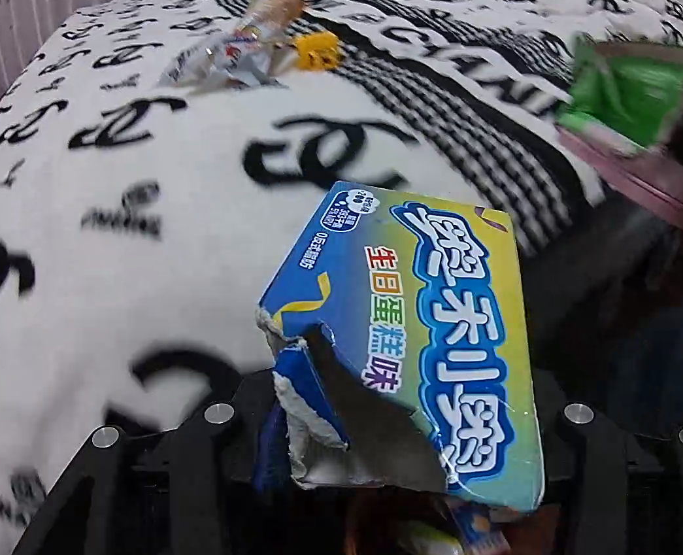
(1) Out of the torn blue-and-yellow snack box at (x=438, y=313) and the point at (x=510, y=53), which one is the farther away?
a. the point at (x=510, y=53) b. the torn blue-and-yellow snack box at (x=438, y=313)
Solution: a
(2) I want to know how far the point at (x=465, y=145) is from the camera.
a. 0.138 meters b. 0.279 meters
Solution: b
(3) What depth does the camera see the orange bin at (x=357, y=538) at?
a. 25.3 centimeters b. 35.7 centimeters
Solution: b
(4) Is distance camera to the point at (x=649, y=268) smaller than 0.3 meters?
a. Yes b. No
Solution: b
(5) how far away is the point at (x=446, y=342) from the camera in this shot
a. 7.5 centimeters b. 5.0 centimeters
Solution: a
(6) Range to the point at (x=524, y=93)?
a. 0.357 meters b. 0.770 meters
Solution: a
